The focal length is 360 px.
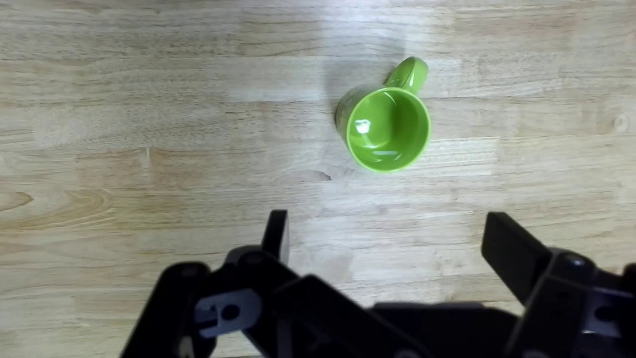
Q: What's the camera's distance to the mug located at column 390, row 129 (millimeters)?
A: Depth: 448 millimetres.
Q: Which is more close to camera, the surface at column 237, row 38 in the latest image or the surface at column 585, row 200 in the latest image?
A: The surface at column 237, row 38 in the latest image, I think.
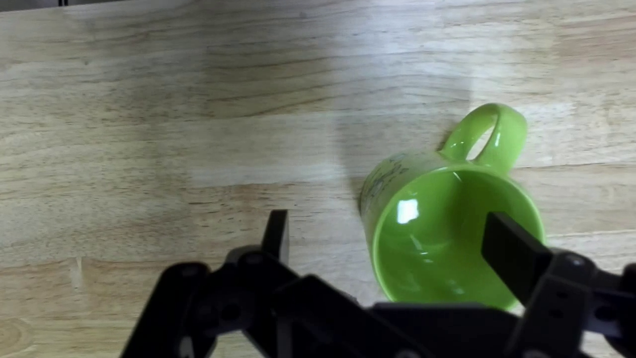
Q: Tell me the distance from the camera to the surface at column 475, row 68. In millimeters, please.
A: The camera is 255 millimetres from the surface at column 475, row 68.
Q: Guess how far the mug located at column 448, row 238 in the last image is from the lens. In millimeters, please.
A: Roughly 268 millimetres.
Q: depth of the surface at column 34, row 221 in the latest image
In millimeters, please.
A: Roughly 293 millimetres from the viewpoint.
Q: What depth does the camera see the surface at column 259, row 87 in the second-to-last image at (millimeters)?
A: Around 431 millimetres.
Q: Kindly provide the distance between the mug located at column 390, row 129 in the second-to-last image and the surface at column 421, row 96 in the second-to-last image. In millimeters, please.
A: Approximately 55 millimetres.
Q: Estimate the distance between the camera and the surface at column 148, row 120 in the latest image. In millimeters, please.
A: Its depth is about 274 millimetres.
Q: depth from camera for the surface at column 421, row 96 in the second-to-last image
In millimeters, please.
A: 447 millimetres, roughly.
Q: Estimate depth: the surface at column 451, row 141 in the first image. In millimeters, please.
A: Roughly 467 millimetres.
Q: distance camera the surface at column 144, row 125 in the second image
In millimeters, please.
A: It's 275 millimetres away.
